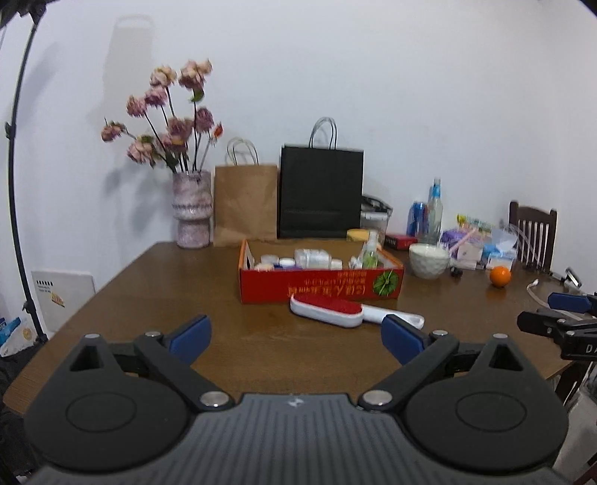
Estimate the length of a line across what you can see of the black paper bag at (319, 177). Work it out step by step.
Actual span: about 26.0 cm
Edge pixels: (280, 177), (362, 179)
Span in pixels = sqrt((362 - 280)^2 + (179 - 177)^2) = 82 px
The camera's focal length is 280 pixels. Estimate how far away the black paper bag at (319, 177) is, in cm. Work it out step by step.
Depth = focal length * actual span / span in pixels = 280 * 26.0 / 82 = 88.8 cm
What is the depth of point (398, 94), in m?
0.885
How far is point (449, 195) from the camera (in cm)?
101.9
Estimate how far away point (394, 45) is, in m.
0.825
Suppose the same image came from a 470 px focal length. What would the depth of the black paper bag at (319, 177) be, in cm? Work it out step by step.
Depth = focal length * actual span / span in pixels = 470 * 26.0 / 82 = 149.0 cm
